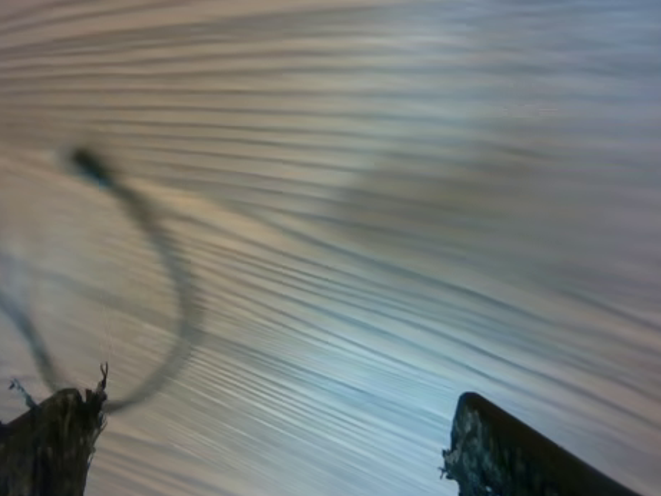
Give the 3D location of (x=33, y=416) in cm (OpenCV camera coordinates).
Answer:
(-4.8, 2.8, 7.1)

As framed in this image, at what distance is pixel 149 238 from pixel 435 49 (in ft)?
0.54

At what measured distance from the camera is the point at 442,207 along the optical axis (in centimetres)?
18.7

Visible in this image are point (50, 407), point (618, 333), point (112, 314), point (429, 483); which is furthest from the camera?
point (112, 314)

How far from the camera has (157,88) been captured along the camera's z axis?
21.1cm

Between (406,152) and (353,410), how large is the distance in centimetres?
12.5

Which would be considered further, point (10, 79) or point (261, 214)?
point (10, 79)

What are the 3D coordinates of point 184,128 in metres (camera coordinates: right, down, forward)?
(-0.069, -0.056, 0.212)

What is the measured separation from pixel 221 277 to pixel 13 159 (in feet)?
0.49

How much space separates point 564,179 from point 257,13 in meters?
0.13

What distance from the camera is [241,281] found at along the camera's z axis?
227 mm

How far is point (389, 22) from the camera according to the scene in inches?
6.80

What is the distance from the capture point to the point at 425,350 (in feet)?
0.68

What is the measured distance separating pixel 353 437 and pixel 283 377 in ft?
0.15

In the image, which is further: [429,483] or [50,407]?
[429,483]

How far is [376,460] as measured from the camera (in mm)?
231

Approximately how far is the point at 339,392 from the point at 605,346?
0.11 meters

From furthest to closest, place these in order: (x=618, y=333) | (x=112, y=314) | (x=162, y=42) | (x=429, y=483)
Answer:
1. (x=112, y=314)
2. (x=429, y=483)
3. (x=162, y=42)
4. (x=618, y=333)

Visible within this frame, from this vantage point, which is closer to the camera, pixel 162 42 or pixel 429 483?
pixel 162 42

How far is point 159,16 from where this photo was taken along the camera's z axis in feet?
0.66

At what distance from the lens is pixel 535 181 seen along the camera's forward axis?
17.4cm

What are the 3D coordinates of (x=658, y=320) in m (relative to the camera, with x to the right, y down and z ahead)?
(0.114, 0.025, 0.175)

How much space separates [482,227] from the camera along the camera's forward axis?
18.4 centimetres
